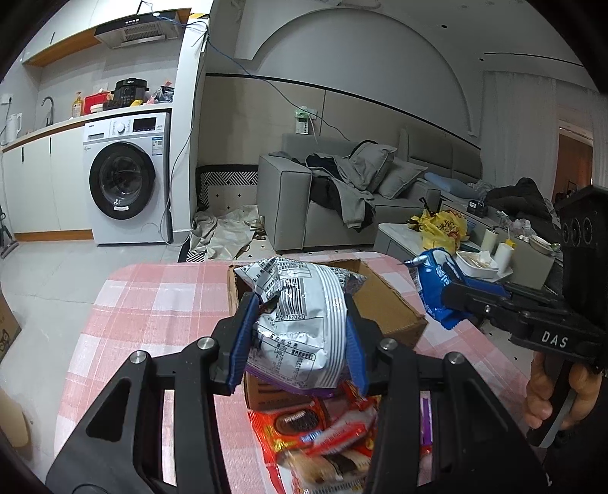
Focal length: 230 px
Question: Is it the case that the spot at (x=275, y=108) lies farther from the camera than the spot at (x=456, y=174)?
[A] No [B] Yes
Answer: [A]

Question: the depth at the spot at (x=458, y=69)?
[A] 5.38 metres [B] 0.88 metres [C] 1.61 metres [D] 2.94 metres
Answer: [D]

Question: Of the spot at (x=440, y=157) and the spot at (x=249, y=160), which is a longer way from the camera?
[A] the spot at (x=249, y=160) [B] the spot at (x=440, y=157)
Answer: [B]

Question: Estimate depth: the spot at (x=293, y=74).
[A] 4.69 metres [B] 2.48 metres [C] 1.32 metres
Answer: [B]

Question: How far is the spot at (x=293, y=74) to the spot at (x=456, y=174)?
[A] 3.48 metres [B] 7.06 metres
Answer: [A]

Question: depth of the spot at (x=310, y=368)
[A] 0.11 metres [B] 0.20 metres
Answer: [A]

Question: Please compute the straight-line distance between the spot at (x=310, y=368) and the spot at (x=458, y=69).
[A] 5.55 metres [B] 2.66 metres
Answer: [A]

